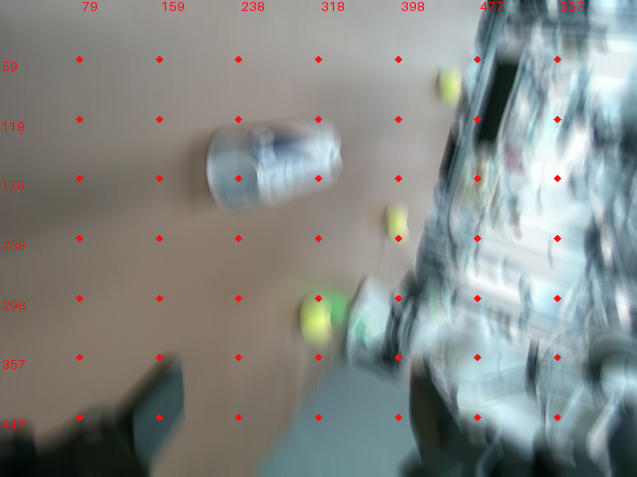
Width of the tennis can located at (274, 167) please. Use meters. Around 0.073 m.
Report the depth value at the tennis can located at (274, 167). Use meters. Around 0.454 m.
